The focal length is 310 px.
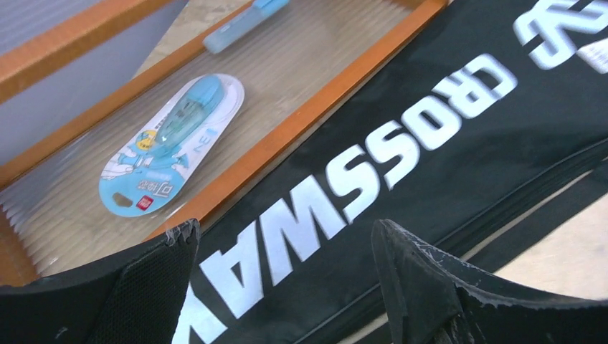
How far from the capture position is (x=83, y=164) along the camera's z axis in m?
0.286

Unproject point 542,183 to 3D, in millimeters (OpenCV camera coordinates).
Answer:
(192, 7, 250)

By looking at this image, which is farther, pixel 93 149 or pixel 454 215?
pixel 93 149

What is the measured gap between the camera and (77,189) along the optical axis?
0.899 feet

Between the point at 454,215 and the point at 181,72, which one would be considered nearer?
the point at 454,215

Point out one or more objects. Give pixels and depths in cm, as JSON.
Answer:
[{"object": "orange-brown wooden rack", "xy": [287, 132], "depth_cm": 27.6}, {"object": "blue packet", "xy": [172, 144], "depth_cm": 27.8}]

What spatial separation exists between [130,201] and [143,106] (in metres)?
0.113

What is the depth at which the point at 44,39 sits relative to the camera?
14.9cm

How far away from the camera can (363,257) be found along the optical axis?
0.224 m

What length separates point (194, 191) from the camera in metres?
0.260

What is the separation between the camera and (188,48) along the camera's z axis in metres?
0.346

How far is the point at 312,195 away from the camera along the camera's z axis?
237 millimetres

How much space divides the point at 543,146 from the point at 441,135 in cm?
8.7

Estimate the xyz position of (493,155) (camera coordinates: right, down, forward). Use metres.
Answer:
(0.151, -0.016, 0.250)

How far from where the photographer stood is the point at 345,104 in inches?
11.52

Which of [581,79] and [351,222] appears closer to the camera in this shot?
[351,222]

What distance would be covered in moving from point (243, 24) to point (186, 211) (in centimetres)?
22.3
